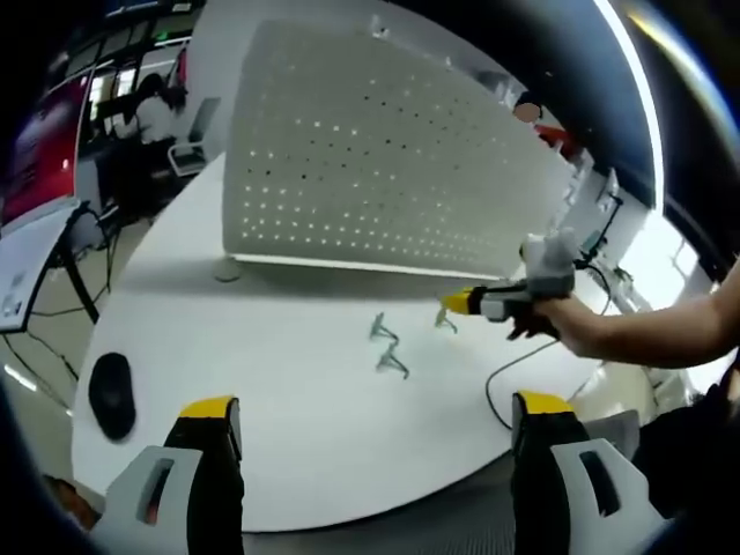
Guess how far point 296,168 is from the lens. Tell me briefly.
=> Somewhere near 297 mm.
Guess how far point 497,133 is from the lens. Tell me briefly.
=> Somewhere near 328 mm.
Guess how far point 465,178 is from the lens. Tell me briefly.
=> Somewhere near 380 mm.
